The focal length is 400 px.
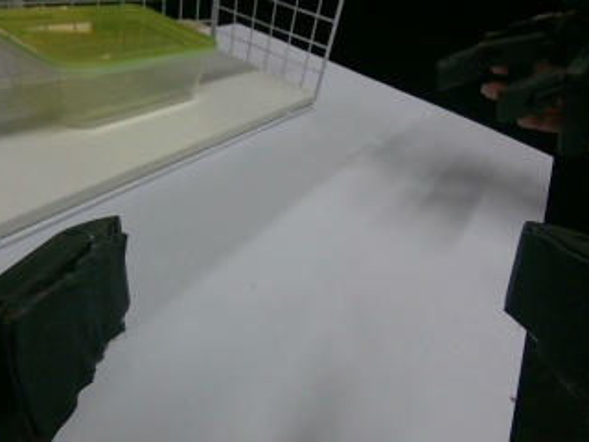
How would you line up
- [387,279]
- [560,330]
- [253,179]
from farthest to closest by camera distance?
[253,179] > [387,279] > [560,330]

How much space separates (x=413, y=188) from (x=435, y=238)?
0.067 meters

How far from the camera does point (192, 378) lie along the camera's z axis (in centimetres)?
17.2

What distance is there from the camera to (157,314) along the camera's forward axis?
19.2 cm

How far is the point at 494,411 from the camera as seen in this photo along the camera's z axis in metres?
0.197

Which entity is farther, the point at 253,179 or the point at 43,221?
the point at 253,179

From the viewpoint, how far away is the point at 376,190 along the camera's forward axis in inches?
13.18

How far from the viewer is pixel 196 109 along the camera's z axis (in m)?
0.341

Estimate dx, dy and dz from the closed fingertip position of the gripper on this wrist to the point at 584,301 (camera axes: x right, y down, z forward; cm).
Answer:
(4.7, 0.7, -4.1)

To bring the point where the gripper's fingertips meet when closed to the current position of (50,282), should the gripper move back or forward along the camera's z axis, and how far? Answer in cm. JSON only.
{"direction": "back", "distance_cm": 5.0}

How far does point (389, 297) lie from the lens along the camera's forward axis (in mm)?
240

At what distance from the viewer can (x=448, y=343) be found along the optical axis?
223 mm

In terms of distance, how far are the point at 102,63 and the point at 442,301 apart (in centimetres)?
26.2

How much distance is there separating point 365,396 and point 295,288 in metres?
0.069

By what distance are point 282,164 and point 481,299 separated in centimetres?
17.8

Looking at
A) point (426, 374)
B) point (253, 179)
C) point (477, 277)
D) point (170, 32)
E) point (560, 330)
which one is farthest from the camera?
point (170, 32)

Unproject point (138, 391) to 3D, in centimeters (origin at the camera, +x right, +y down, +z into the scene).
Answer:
(-6.4, 7.0, 16.2)

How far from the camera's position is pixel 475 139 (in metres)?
0.489

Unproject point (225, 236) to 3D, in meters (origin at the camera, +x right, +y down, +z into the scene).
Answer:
(-0.043, 0.010, 0.248)

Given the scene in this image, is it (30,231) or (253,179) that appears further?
(253,179)

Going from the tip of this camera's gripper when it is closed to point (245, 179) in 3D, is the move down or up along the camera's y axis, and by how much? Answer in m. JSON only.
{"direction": "up", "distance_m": 0.039}

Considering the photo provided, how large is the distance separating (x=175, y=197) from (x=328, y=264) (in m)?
0.110

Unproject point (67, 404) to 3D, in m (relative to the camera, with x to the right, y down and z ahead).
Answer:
(-0.038, 0.031, 0.066)

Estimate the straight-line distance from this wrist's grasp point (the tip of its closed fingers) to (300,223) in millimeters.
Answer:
162

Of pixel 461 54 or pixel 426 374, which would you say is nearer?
pixel 426 374

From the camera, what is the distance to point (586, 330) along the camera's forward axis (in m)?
0.073

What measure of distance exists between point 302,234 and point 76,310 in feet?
0.670
